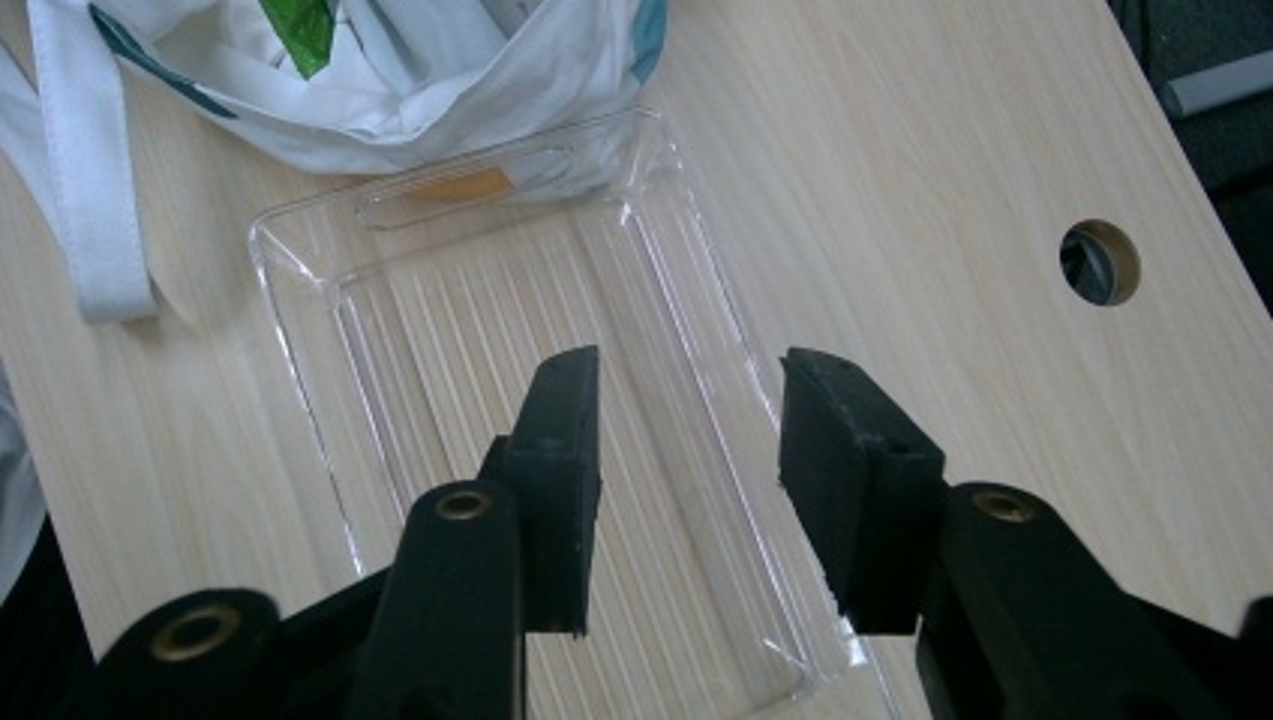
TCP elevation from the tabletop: 0.197 metres
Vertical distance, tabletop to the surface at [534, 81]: 0.093 metres
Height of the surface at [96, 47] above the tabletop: 0.077 metres
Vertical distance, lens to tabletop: 0.307 metres
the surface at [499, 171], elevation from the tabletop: 0.030 metres
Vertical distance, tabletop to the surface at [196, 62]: 0.038 metres
